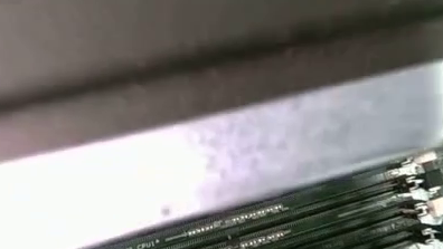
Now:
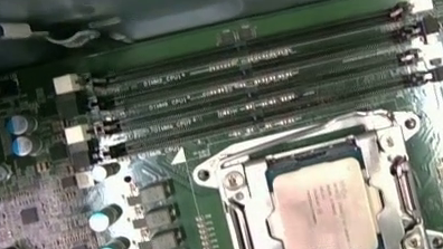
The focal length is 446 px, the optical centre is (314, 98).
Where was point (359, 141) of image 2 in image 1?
out of view
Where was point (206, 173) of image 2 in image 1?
out of view
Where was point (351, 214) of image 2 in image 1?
out of view
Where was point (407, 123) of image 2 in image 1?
out of view
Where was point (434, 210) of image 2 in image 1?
out of view
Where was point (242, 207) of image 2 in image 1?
out of view
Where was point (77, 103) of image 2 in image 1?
out of view
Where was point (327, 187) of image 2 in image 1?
out of view
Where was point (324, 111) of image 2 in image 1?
out of view
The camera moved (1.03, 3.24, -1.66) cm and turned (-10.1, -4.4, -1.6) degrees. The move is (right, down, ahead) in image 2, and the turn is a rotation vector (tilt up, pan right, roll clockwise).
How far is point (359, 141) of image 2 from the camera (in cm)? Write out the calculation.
Same point in image 1: out of view, so can't triangulate
Depth by eye: about 19.4 cm
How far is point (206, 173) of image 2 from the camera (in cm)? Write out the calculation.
Same point in image 1: out of view, so can't triangulate
Depth by eye: about 19.4 cm
